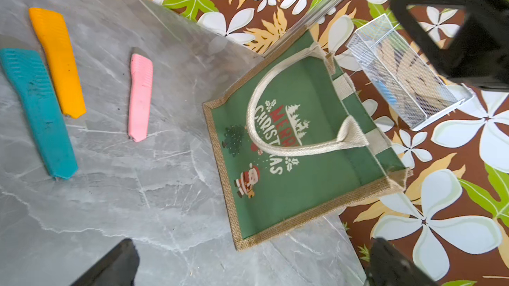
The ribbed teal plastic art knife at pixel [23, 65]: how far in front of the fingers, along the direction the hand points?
The remaining forward travel before the fingers are even with the ribbed teal plastic art knife at pixel [23, 65] is 18.2 cm.
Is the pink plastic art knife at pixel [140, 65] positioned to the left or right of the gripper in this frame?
With respect to the fingers, the pink plastic art knife at pixel [140, 65] is located on the left.
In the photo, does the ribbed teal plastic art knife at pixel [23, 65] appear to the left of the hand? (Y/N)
Y.
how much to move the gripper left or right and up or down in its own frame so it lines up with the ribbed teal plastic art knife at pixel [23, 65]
To line the gripper up with the ribbed teal plastic art knife at pixel [23, 65] in its own frame, it should move 24.0 cm left and 2.4 cm up.
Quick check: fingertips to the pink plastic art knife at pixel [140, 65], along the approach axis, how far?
Projected onto the approach axis, the distance from the fingertips to the pink plastic art knife at pixel [140, 65] comes to 30.5 cm.
